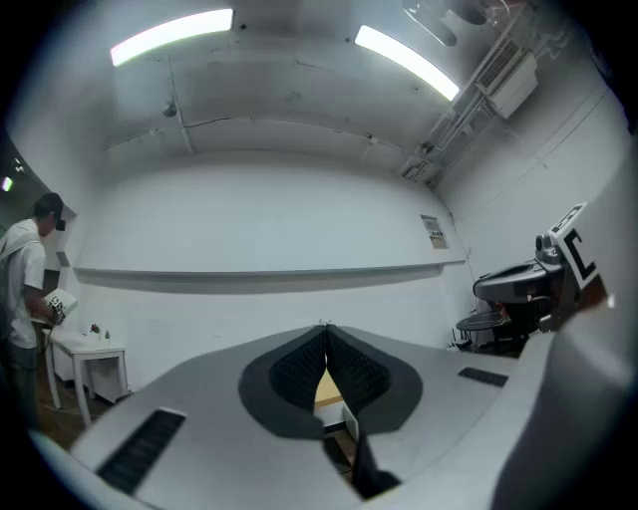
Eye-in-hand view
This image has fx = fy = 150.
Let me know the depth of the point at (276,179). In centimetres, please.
I'd say 151.2 centimetres.

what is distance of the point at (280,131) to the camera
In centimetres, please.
148.3 centimetres or so.

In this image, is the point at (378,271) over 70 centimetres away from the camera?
yes

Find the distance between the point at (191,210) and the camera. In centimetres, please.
Estimated at 113.0 centimetres.

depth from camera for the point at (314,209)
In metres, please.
The depth is 1.465 metres.

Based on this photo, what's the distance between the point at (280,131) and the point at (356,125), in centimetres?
Around 96.1 centimetres, point to point.

